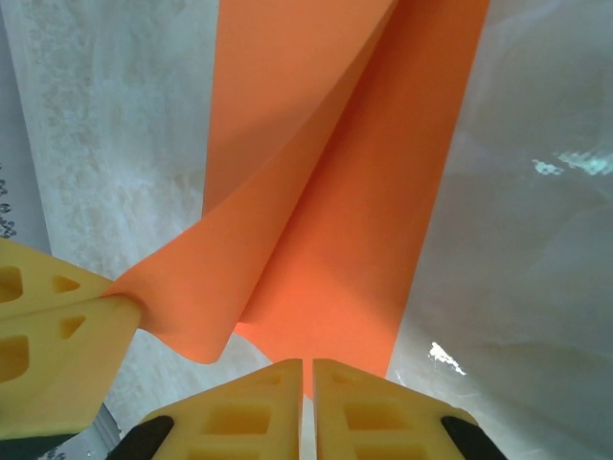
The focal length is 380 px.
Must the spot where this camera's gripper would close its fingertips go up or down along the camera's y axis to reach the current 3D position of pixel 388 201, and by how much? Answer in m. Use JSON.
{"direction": "up", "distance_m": 0.044}

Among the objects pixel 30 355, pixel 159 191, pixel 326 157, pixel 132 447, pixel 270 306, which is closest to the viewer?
pixel 132 447

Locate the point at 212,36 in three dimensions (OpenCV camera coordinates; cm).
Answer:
(-3.6, -7.6, 14.3)

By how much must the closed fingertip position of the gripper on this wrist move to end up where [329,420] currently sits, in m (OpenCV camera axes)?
(0.003, -0.004, -0.031)

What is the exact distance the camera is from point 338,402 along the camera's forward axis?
68 millimetres

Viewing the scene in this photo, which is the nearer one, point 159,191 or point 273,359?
point 273,359

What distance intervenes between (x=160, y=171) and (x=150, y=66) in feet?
0.171

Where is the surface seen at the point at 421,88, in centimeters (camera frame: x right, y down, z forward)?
(2.6, -3.3, 8.6)

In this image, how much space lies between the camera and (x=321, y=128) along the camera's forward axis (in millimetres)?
103

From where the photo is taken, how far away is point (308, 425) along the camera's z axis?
5.66 inches

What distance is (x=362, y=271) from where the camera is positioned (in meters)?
0.110

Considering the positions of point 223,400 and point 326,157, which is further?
point 326,157

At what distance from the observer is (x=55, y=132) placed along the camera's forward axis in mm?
377

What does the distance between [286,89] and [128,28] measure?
0.439 ft

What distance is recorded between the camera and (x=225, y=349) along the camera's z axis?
182 millimetres

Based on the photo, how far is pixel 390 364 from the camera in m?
0.109

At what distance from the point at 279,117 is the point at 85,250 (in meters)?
0.327

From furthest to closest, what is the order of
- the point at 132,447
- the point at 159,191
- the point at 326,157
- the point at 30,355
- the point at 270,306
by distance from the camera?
the point at 159,191, the point at 270,306, the point at 326,157, the point at 30,355, the point at 132,447

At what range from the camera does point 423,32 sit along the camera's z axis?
0.083 m

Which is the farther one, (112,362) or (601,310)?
(112,362)

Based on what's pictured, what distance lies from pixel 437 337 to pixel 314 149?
0.059m

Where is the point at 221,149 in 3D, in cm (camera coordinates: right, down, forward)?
(-3.5, -3.5, 15.3)

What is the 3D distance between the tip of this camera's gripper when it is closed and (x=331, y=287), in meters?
0.033

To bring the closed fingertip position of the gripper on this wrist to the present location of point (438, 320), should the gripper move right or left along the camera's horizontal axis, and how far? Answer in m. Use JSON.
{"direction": "right", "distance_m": 0.032}

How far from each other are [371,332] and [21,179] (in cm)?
60.0

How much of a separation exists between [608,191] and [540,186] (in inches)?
0.42

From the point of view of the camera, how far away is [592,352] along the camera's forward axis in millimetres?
71
